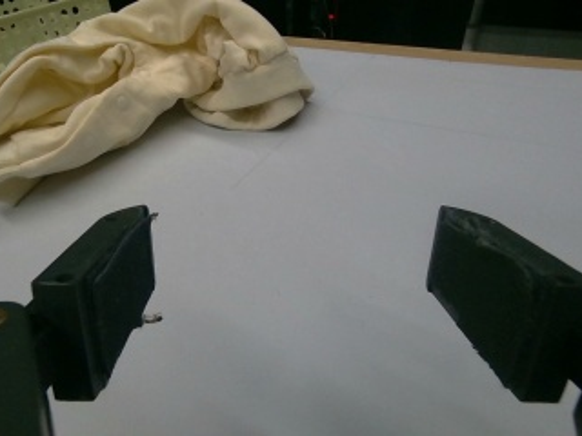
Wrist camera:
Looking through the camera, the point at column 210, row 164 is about twenty-nine centimetres away.
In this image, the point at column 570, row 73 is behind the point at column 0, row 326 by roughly thirty-two centimetres.
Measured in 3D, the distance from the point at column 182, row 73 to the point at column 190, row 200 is twelve centimetres.
